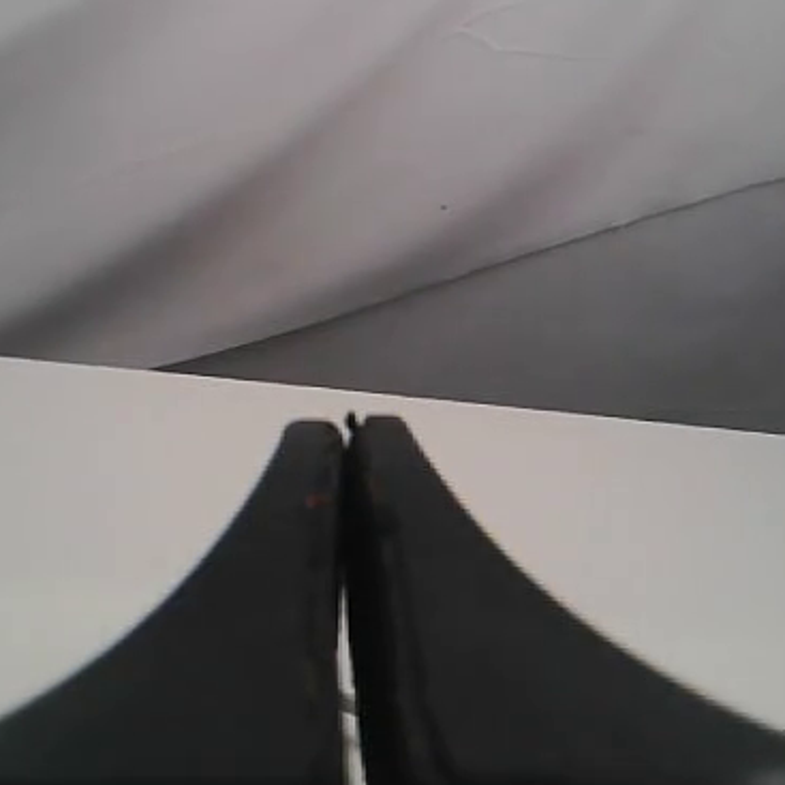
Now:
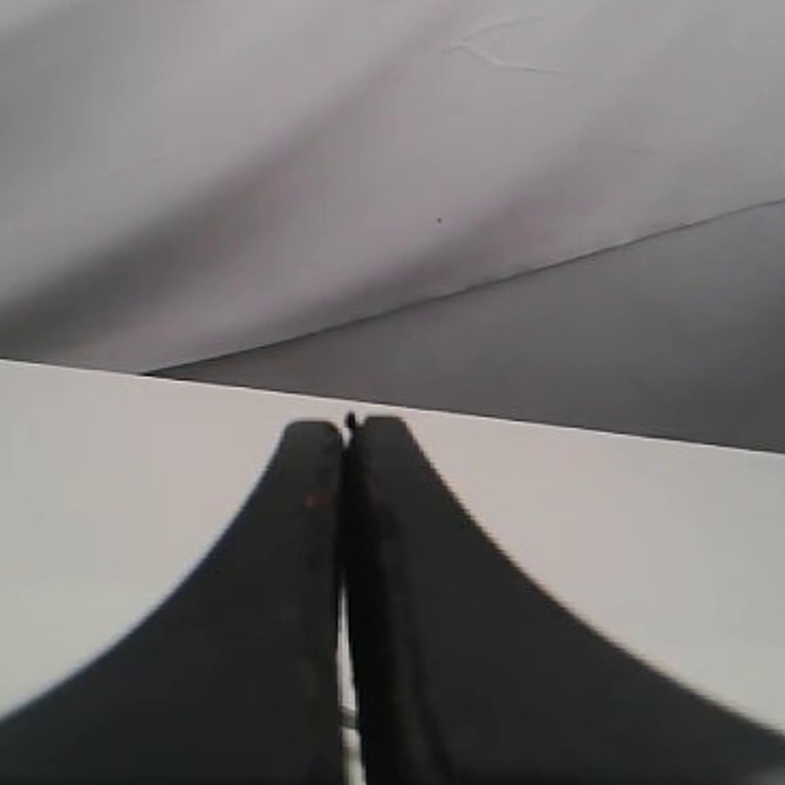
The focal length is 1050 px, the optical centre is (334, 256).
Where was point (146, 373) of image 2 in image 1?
[156, 368]
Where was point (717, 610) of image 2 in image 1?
[723, 592]
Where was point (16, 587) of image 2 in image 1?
[29, 584]
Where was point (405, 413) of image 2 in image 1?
[407, 408]
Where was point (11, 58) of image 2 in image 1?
[11, 57]
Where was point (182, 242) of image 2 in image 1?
[186, 236]
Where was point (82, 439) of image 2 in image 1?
[91, 435]
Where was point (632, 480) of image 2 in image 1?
[637, 464]
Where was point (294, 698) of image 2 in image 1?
on the gripper
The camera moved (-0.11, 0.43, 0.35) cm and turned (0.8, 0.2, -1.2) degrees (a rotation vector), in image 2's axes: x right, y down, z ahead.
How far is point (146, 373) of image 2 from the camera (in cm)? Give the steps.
Match in image 1: (156, 368)
Lens distortion: small
With the camera's turn undone = (156, 368) rotated by (-0.8, -0.2, 1.2) degrees = (149, 379)
Parallax in y = 379 - 373 = 6 px, too small to triangulate
Depth: about 97.5 cm
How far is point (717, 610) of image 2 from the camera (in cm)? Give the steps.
Match in image 1: (723, 592)
Lens distortion: small
With the camera's turn undone = (723, 592) rotated by (-0.8, -0.2, 1.2) degrees = (713, 616)
Parallax in y = 616 - 610 = 6 px, too small to triangulate
Depth: about 54.7 cm
